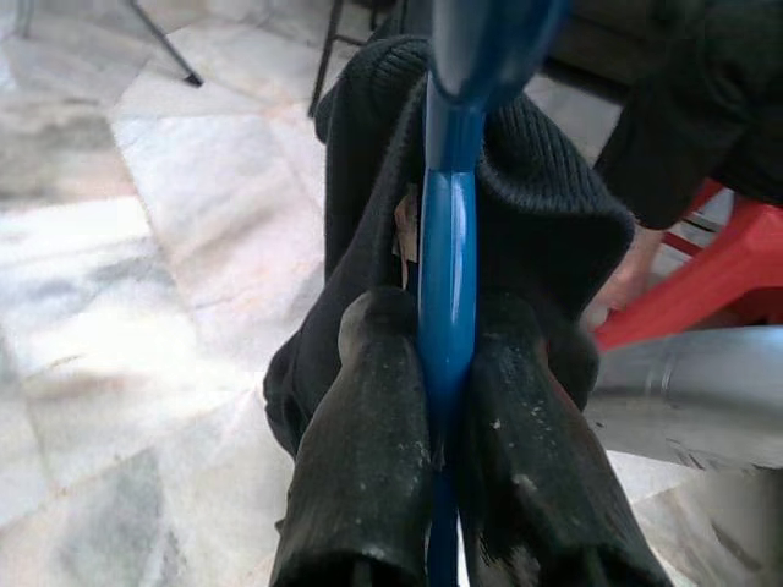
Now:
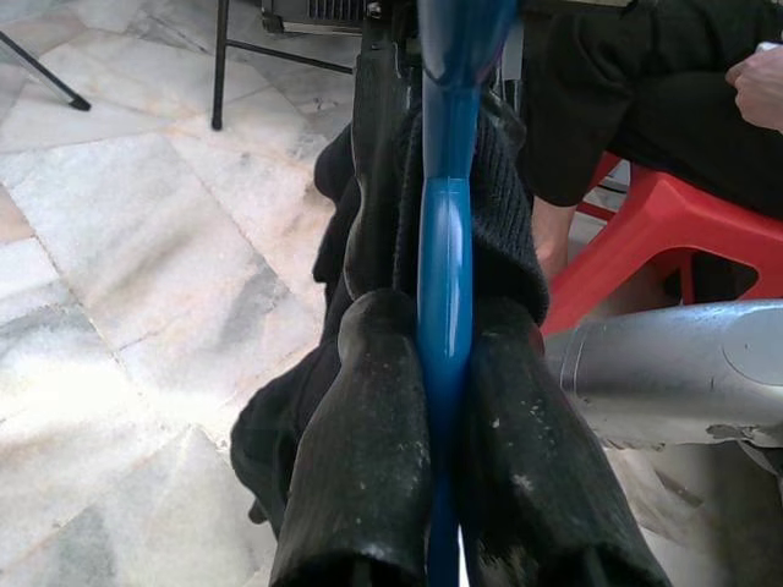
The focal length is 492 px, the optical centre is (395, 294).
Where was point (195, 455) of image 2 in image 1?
[248, 419]
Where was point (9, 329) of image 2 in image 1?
[102, 274]
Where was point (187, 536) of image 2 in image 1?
[231, 494]
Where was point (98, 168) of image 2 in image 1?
[200, 140]
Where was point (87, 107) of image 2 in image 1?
[199, 84]
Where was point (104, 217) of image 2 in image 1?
[199, 185]
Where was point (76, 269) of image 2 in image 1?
[167, 229]
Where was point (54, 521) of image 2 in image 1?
[116, 454]
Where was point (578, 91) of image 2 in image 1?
[688, 110]
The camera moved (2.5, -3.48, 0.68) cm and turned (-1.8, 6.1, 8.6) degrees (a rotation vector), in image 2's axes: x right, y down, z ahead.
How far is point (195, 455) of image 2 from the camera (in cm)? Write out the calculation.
In image 1: (248, 419)
Lens distortion: small
Corrected for the turn = (248, 419) rotated by (1.8, -6.1, -8.6) degrees = (211, 432)
Parallax in y = 432 − 455 = -23 px
Pixels from centre = 432 − 294 = 138 px
Depth = (focal length × move down − pixels from centre × move ahead) ÷ parallax = (492 × (-3.48) − 138 × 0.68) ÷ (-23) = (-1712.16 − 93.84) ÷ (-23) = -1806 ÷ (-23) = 78.5 cm
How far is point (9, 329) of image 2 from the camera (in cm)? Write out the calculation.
In image 1: (102, 274)
Lens distortion: small
Corrected for the turn = (102, 274) rotated by (1.8, -6.1, -8.6) degrees = (25, 308)
Parallax in y = 308 − 329 = -21 px
Pixels from centre = 308 − 294 = 14 px
Depth = (focal length × move down − pixels from centre × move ahead) ÷ parallax = (492 × (-3.48) − 14 × 0.68) ÷ (-21) = (-1712.16 − 9.52) ÷ (-21) = -1721.68 ÷ (-21) = 82.0 cm
